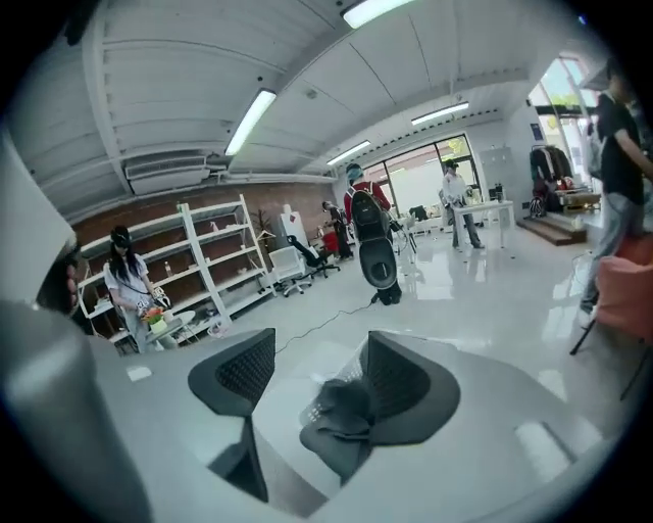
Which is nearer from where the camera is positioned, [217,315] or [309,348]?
[309,348]

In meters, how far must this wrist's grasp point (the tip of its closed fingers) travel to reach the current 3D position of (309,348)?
1.443

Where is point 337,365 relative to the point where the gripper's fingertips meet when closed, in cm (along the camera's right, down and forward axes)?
(10.2, 78.8, 94.3)

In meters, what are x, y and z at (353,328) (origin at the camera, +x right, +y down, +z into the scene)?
(0.282, 0.710, 1.430)

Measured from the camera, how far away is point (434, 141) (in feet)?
10.691

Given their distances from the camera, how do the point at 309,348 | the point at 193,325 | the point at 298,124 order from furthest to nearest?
the point at 298,124 > the point at 193,325 > the point at 309,348

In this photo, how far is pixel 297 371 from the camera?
1.068 metres

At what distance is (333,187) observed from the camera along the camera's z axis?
5.564 m

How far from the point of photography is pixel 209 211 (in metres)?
2.294

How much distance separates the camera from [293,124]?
219.0 centimetres

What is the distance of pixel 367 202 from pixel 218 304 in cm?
255.0

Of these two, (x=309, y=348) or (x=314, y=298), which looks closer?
(x=309, y=348)

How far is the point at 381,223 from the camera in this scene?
1200 millimetres

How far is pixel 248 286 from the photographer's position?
9.733 ft

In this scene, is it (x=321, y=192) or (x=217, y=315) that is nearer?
(x=217, y=315)

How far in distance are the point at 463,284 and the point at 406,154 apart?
4.413 meters

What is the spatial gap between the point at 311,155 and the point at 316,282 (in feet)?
10.011

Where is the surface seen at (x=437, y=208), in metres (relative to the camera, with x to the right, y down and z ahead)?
(3.507, -1.492, 4.092)

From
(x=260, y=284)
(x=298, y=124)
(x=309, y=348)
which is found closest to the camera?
(x=309, y=348)

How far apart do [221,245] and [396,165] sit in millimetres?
5362

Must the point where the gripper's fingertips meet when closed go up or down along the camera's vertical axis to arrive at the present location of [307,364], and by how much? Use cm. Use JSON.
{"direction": "down", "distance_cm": 83.7}

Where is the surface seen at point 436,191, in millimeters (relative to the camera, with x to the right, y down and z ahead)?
(3406, -1995, 3925)

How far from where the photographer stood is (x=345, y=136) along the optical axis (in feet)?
9.402

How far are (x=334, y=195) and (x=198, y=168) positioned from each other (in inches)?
179.64

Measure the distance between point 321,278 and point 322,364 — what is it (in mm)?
2103

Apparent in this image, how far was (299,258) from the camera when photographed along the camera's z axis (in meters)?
2.639

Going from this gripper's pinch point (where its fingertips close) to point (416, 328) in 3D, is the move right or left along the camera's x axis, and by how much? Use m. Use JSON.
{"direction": "right", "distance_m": 0.803}
